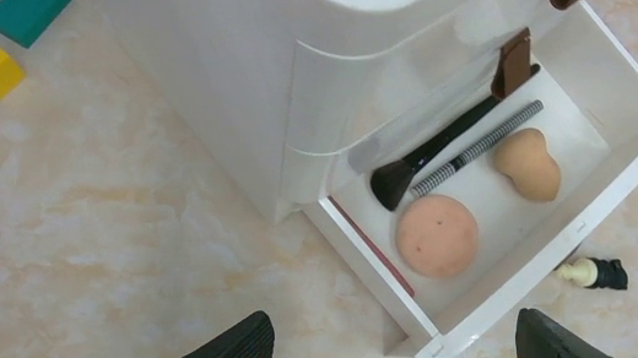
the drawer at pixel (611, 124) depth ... 41.4 cm.
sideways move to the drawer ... 17.0 cm to the right.
